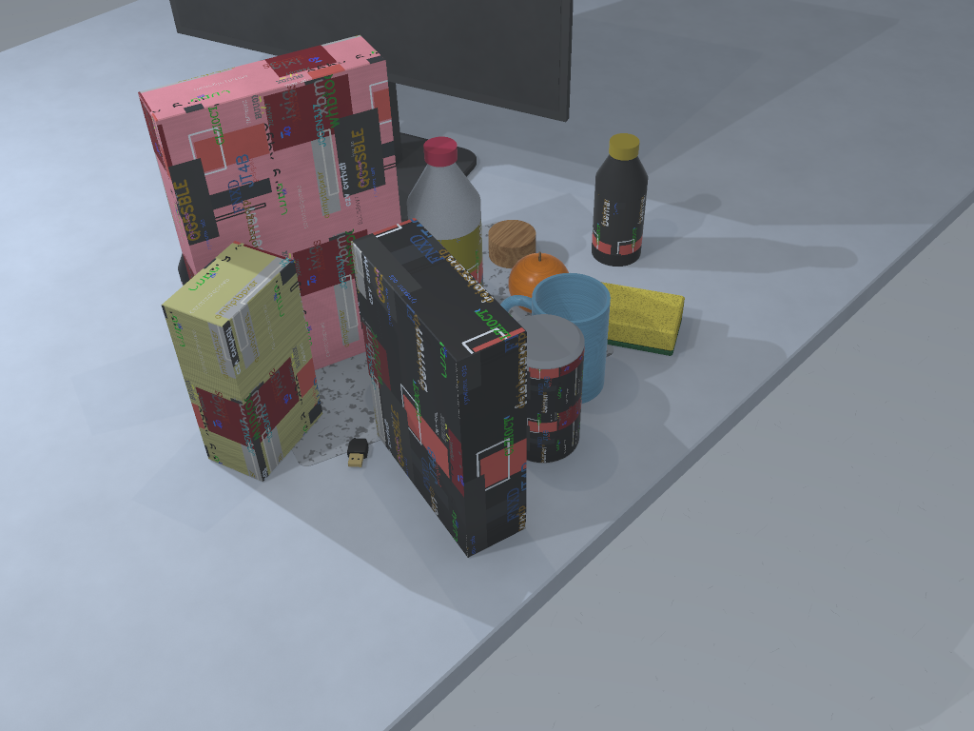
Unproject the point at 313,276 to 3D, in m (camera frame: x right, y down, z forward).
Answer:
(-0.156, -0.080, 0.939)

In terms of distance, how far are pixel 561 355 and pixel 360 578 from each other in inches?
9.44

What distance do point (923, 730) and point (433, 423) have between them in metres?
0.97

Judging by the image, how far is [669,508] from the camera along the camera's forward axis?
167.3 cm

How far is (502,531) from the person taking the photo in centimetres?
84.8

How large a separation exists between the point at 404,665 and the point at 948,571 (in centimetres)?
110.2

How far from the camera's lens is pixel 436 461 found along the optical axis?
32.26 inches

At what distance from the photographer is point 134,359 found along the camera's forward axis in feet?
3.37

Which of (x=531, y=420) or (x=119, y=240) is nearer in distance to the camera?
(x=531, y=420)

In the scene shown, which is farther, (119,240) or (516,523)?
(119,240)

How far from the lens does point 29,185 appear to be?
1260 mm

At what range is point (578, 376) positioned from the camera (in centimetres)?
86.2

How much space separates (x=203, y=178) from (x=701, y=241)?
56.1 centimetres

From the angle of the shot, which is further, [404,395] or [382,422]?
[382,422]

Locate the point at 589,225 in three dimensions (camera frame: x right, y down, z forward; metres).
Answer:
(0.115, -0.158, 1.174)

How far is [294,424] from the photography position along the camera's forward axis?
92.5 cm

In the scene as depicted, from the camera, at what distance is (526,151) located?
50.74 inches
